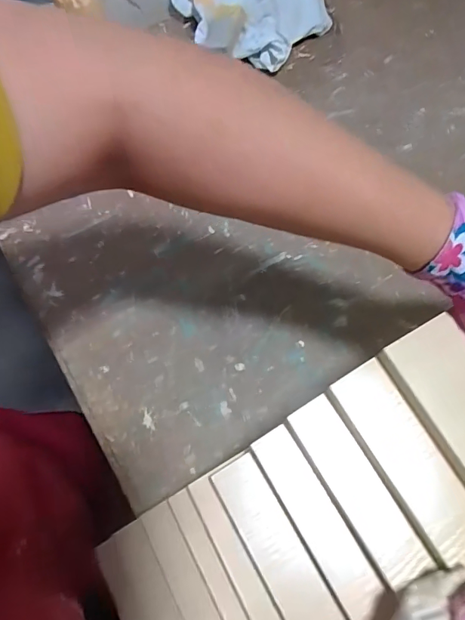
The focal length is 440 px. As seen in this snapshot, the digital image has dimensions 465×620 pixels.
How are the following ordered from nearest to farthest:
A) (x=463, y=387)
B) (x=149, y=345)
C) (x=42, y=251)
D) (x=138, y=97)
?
(x=138, y=97) → (x=463, y=387) → (x=149, y=345) → (x=42, y=251)

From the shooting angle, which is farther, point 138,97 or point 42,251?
point 42,251

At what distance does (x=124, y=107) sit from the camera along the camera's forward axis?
18.0cm

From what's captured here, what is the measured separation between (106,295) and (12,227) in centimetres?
13.0

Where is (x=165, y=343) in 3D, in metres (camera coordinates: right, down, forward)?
(-0.062, 0.030, 0.427)

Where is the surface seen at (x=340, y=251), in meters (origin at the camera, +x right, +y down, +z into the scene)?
(0.114, -0.062, 0.452)

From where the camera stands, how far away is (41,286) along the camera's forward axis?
45.6 centimetres

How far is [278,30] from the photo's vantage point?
52.7cm

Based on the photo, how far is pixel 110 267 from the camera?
1.504ft

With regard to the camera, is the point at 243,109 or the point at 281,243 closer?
the point at 243,109

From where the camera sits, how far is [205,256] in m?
0.459

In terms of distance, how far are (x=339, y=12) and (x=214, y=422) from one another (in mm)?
569

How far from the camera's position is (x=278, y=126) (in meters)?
0.203

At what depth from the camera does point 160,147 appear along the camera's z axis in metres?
0.192

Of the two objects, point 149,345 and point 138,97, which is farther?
point 149,345

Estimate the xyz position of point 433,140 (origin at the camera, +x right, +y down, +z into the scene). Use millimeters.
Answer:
(241, -204, 495)

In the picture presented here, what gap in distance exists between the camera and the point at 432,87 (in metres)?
0.530

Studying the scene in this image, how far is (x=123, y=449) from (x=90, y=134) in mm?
289

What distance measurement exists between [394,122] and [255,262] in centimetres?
25.1

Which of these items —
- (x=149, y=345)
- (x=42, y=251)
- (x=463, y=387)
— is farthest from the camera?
(x=42, y=251)

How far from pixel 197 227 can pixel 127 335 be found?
133 millimetres

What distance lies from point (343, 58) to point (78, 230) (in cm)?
40.4

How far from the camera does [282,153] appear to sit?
20.2 cm
